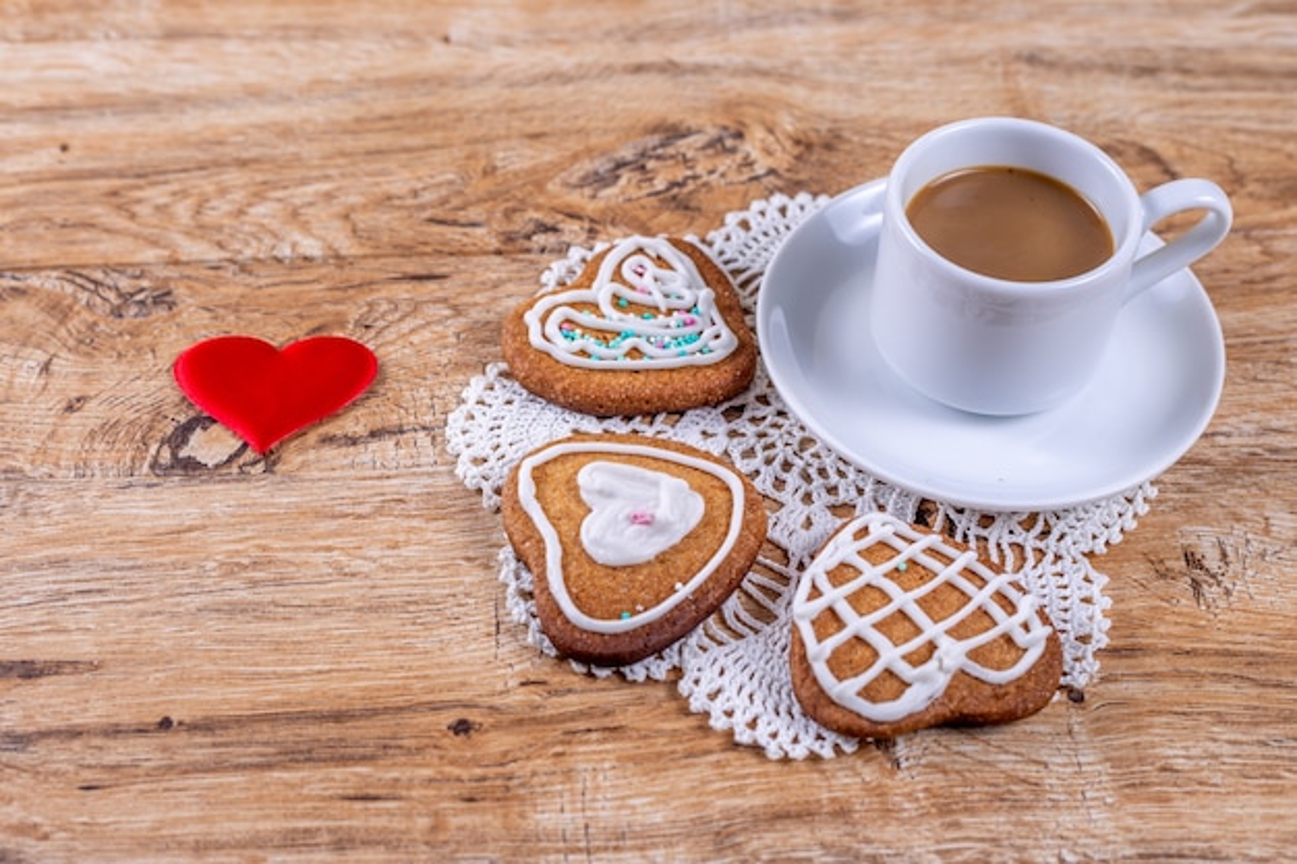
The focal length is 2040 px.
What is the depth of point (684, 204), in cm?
67.9
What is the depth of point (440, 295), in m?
0.649
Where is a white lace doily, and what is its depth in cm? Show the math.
Pixel: (800, 519)
Endpoints: (458, 407), (1105, 630)
Size in pixels = √((1105 − 458)² + (630 − 407)²) = 684 px
Physical size ≈ 19.7 cm
Depth = focal length × physical size / size in pixels = 2040 × 19.7 / 684 = 58.8 cm
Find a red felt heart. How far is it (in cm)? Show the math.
Pixel: (274, 382)
Endpoints: (181, 388), (376, 373)
Size in pixels = √((376 − 181)² + (388 − 373)²) = 196 px
Physical size ≈ 5.9 cm
Depth = focal length × physical size / size in pixels = 2040 × 5.9 / 196 = 61.4 cm
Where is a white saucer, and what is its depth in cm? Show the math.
Pixel: (976, 446)
Endpoints: (757, 334), (1200, 434)
Size in pixels = √((1200 − 757)² + (434 − 334)²) = 454 px
Physical size ≈ 13.3 cm
Depth = focal length × physical size / size in pixels = 2040 × 13.3 / 454 = 59.8 cm
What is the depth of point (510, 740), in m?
0.548
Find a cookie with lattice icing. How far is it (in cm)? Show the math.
Pixel: (916, 635)
Endpoints: (792, 610), (1061, 666)
Size in pixels = √((1061 − 792)² + (666 − 610)²) = 275 px
Physical size ≈ 7.4 cm
Depth = focal length × physical size / size in pixels = 2040 × 7.4 / 275 = 54.9 cm
